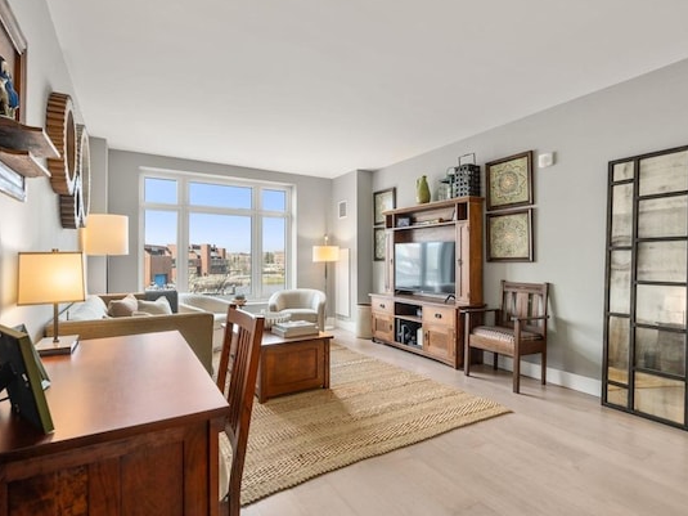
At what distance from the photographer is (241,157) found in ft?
17.6

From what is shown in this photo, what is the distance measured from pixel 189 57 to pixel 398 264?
138 inches

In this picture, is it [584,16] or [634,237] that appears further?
[634,237]

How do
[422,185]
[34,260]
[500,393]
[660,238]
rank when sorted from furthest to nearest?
[422,185]
[500,393]
[660,238]
[34,260]

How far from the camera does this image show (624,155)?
306 cm

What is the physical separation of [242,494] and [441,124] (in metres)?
3.73

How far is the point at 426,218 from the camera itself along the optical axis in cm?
496

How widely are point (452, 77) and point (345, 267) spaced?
12.4ft

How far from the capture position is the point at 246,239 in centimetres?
616

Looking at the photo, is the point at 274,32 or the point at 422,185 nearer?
the point at 274,32

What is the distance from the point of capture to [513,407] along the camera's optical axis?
2.99m

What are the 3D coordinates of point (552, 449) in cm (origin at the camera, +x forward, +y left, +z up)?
(232, -128, -118)

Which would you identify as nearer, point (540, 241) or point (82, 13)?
point (82, 13)

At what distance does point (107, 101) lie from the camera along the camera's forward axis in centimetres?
343

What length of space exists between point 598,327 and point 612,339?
0.53ft

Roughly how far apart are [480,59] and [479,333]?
8.00 feet

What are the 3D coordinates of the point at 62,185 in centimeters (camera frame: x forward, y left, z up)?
(232, 176, 45)

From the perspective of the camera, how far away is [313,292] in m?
5.50

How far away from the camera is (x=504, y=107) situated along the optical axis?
3.57 m

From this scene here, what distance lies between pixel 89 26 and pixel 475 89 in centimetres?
286

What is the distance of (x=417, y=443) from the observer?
239 cm

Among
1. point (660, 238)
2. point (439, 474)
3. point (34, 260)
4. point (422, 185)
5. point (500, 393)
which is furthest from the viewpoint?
point (422, 185)

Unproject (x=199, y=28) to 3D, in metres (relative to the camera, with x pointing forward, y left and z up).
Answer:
(2.35, 0.91, 1.45)
